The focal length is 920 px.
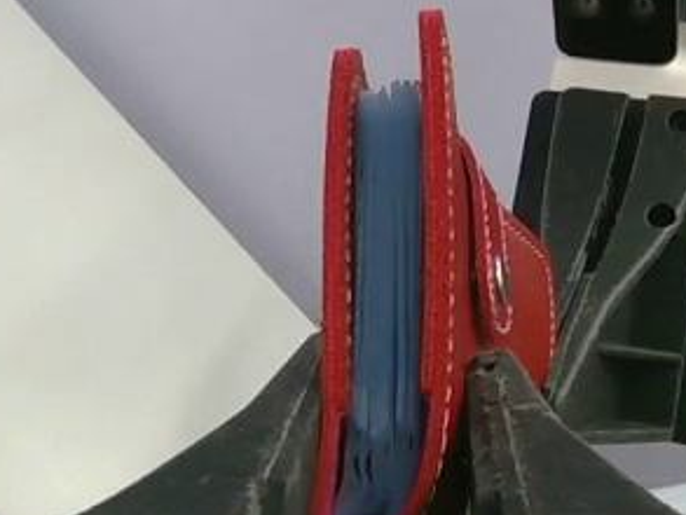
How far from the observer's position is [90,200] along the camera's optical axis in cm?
64.9

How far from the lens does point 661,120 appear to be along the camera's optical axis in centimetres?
25.9

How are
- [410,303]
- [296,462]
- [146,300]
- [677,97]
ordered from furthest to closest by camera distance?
[146,300] → [677,97] → [410,303] → [296,462]

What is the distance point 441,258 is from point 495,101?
623 mm

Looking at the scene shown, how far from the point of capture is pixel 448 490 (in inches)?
4.84

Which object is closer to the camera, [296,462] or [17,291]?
[296,462]

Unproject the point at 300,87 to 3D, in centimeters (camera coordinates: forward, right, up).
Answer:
(75.4, -3.2, 13.8)

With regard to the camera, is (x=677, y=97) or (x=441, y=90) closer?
(x=441, y=90)

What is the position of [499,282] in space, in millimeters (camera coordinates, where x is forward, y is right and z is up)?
(153, 27, -4)

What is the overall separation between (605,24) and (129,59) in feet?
1.813

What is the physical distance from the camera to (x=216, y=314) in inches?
26.96

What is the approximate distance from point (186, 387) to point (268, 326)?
136 mm

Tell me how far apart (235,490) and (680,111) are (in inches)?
8.39

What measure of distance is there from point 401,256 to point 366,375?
18mm

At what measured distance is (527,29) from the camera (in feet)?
2.303

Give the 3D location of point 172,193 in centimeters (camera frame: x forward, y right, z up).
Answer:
(74.3, -13.2, 5.1)

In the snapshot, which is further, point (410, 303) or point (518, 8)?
point (518, 8)

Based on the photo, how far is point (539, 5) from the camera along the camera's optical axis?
2.273 feet

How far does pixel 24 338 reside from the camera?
0.522 metres

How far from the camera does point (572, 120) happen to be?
270 mm

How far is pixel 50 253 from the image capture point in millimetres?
583

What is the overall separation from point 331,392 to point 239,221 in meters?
0.685

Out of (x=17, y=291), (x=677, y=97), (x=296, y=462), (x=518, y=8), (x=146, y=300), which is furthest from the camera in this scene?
(x=518, y=8)
